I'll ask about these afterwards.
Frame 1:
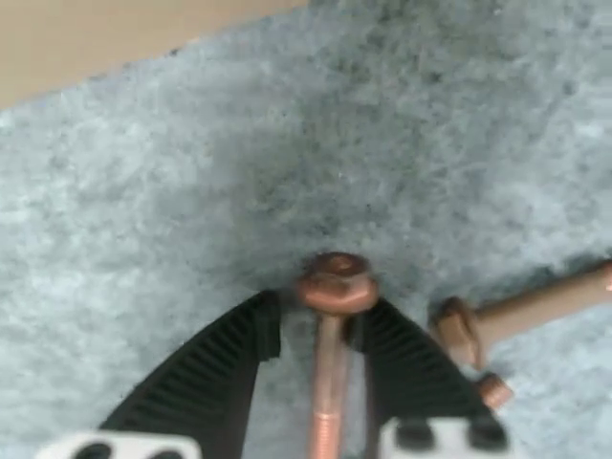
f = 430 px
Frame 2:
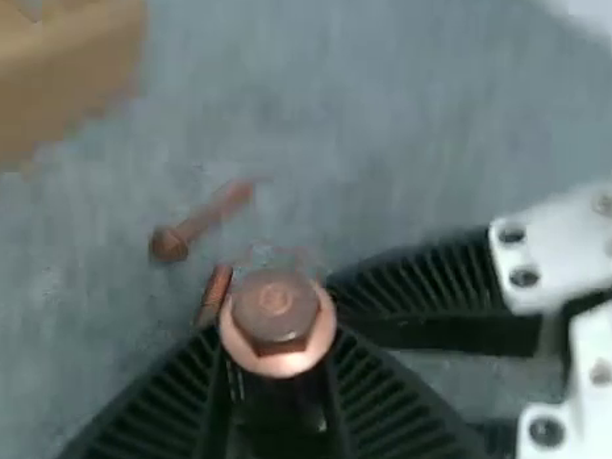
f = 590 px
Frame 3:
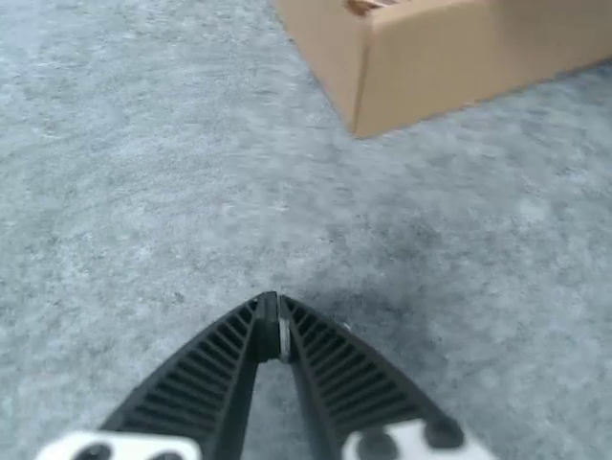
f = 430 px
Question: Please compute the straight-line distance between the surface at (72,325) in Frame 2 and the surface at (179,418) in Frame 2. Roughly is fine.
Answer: about 7 inches

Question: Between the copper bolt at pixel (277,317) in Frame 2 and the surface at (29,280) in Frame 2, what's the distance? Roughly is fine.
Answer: about 8 inches

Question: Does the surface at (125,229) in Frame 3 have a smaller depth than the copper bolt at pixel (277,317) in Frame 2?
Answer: no

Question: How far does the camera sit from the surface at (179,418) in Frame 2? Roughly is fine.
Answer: about 4 inches

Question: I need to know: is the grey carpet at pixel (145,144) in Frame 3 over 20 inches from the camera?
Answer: no

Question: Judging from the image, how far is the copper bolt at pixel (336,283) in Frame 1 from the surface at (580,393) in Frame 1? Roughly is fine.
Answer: about 4 inches

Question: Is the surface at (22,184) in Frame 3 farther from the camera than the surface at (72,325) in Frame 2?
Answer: no

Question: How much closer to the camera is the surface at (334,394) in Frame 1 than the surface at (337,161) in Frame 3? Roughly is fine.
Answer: 4 inches

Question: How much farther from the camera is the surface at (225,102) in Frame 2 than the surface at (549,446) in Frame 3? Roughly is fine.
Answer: 9 inches

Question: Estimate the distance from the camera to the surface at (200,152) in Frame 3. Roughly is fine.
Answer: about 8 inches

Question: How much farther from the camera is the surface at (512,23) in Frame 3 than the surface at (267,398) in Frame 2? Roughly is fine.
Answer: 3 inches

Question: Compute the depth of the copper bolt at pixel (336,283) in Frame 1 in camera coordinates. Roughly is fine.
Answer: about 4 inches

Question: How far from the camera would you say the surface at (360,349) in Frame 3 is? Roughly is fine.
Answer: about 4 inches

